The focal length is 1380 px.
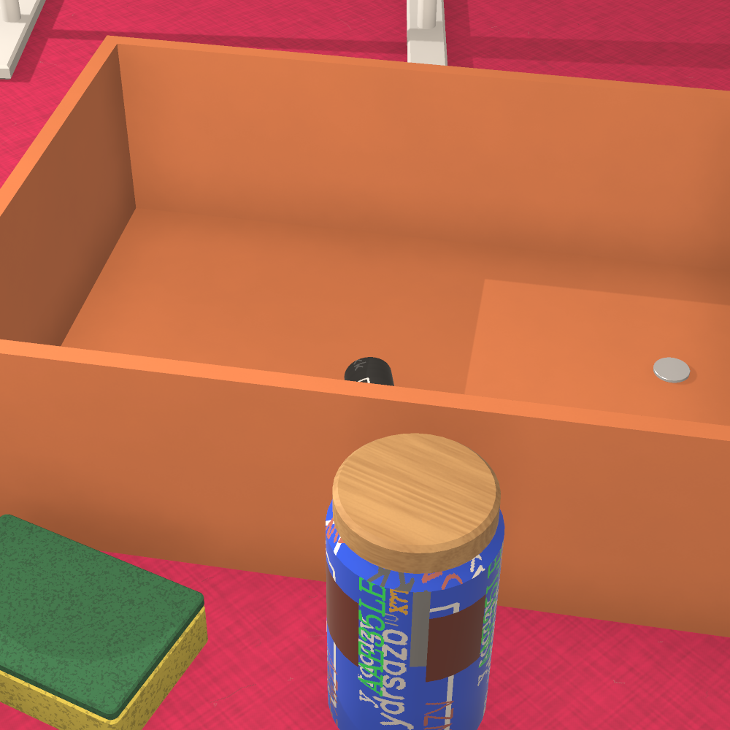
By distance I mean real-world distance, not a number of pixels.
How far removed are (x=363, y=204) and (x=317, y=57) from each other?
3.96 inches

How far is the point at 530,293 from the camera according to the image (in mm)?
833

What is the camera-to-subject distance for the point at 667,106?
79.1cm

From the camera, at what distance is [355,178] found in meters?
0.857

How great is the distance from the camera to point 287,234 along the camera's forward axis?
879 mm

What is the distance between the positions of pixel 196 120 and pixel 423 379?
22.4cm

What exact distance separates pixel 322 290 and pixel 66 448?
0.245 metres

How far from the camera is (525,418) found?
573 mm

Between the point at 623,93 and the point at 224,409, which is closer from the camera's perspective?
the point at 224,409

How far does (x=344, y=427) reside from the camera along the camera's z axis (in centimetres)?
59.3

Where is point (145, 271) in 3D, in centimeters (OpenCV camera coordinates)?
(-13.5, -5.8, 84.7)

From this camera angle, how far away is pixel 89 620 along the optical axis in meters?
0.599

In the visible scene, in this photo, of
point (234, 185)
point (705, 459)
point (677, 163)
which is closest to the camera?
point (705, 459)

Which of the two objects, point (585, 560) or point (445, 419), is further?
point (585, 560)

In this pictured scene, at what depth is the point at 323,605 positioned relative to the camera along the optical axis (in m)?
0.648

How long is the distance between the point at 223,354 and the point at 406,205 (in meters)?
0.162

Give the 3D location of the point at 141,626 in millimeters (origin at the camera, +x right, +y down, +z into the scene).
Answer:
(-97, 113, 597)
